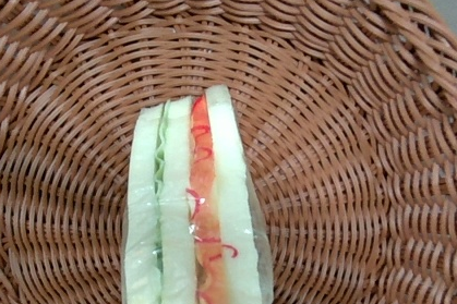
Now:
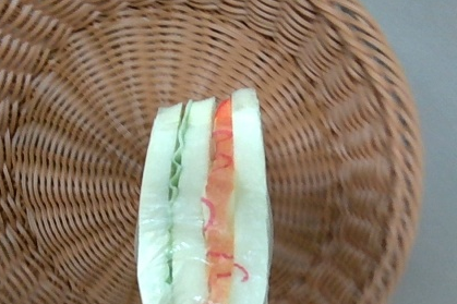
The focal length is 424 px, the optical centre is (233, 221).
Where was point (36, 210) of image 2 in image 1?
[21, 252]
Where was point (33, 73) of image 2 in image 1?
[30, 86]
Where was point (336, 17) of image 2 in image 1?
[416, 37]
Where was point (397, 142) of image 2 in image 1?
out of view
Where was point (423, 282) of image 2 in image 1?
out of view
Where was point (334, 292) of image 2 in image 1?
out of view
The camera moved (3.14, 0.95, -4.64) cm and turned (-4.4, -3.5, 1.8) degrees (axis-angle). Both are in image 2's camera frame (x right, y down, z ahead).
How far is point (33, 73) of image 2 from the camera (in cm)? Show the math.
In image 1: (30, 86)
Lens distortion: small
Corrected for the turn = (30, 86) rotated by (4.4, 3.5, -1.8) degrees = (51, 60)
Disparity in x = 51 − 33 = 18 px
Pixels from centre = 51 − 233 = -182 px
Depth = (focal length × move right − pixels from centre × move ahead) ÷ disparity = (424 × 3.14 − (-182) × (-4.64)) ÷ 18 = (1331.36 − 844.48) ÷ 18 = 486.88 ÷ 18 = 27.0 cm
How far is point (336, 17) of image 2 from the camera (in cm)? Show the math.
In image 1: (416, 37)
Lens distortion: small
Corrected for the turn = (416, 37) rotated by (4.4, 3.5, -1.8) degrees = (449, -16)
Disparity in x = 449 − 336 = 113 px
Pixels from centre = 449 − 233 = 216 px
Depth = (focal length × move right − pixels from centre × move ahead) ÷ disparity = (424 × 3.14 − 216 × (-4.64)) ÷ 113 = (1331.36 − (-1002.24)) ÷ 113 = 2333.6 ÷ 113 = 20.7 cm
